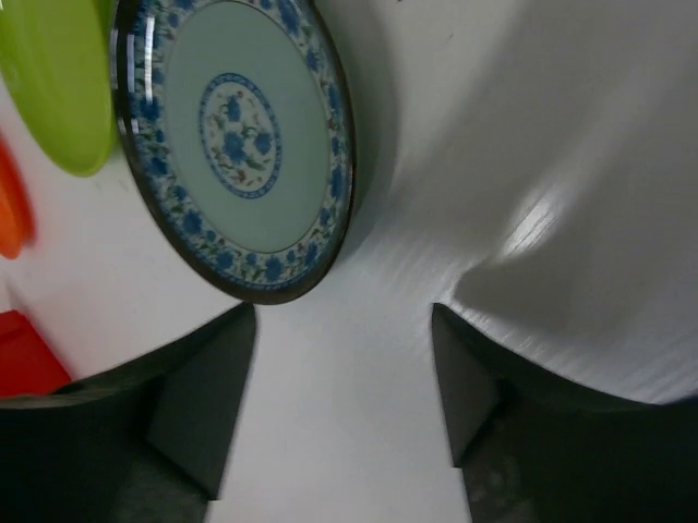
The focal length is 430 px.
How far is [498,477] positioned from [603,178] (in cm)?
8.1

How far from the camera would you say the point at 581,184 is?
0.116 meters

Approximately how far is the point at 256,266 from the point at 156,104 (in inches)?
3.76

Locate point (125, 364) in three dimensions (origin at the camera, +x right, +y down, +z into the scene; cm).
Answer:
(-4.9, 2.2, 8.8)

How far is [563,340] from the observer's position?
13.5 cm

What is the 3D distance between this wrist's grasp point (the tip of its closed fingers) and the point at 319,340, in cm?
6.4

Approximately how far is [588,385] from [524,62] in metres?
0.099

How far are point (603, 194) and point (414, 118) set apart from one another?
6.1 centimetres

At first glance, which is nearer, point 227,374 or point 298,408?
point 227,374

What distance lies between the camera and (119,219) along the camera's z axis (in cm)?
29.4

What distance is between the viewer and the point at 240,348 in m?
0.129

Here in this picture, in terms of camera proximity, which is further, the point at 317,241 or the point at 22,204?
the point at 22,204

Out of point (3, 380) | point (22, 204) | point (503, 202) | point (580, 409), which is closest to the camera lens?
point (580, 409)

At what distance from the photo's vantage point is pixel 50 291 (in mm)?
452

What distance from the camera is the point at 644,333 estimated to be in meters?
0.120

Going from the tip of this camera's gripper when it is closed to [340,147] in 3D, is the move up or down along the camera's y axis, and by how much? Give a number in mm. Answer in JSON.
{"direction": "up", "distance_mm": 58}

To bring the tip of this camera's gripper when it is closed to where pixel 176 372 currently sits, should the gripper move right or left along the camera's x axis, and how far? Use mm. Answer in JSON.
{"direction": "left", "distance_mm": 31}

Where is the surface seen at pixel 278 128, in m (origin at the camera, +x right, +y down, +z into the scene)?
(-0.032, -0.052, 0.172)

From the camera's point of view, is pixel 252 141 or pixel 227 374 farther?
pixel 252 141

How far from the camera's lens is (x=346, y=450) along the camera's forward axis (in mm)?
227

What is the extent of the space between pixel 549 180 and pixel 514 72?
0.031m

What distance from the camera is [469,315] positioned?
15.2 cm

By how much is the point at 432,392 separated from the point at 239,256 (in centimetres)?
11.1

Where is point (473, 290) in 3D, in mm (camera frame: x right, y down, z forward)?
(40, 11, 148)

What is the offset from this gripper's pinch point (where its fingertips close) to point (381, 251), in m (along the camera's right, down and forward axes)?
(0.015, -0.022, 0.017)

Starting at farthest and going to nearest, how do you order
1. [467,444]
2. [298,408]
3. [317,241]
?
[298,408] → [317,241] → [467,444]

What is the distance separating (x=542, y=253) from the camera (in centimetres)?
12.9
